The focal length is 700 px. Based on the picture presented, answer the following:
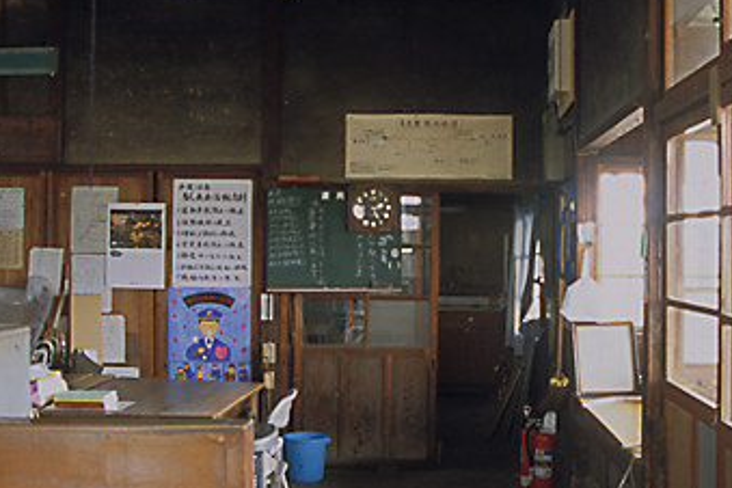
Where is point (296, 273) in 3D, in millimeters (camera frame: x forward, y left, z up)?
(5678, 542, -238)

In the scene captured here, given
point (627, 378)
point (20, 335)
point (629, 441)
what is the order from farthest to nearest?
point (627, 378) > point (629, 441) > point (20, 335)

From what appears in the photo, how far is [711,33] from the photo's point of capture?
266cm

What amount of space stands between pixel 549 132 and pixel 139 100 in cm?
325

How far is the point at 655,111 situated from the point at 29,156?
4.80 m

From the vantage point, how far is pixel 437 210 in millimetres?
5726

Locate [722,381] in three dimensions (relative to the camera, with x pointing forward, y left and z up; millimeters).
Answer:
(2333, -1227, -471)

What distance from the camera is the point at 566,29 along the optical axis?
459cm

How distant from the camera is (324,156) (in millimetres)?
5661

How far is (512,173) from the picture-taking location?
558 cm

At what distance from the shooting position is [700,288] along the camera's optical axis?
2839 millimetres

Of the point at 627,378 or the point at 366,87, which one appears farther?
the point at 366,87

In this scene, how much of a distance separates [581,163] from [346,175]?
1906mm

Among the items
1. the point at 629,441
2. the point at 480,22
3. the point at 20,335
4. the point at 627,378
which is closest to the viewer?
the point at 20,335

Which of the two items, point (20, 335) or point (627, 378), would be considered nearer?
point (20, 335)

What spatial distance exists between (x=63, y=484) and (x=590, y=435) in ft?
10.5

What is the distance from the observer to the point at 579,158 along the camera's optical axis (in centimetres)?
454

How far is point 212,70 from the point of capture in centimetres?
572

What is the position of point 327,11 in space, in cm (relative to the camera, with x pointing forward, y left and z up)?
(571, 30, 186)

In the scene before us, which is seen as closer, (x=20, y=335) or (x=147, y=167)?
(x=20, y=335)

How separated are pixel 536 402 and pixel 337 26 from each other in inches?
136

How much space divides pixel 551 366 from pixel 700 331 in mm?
2494

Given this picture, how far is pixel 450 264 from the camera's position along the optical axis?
8893mm
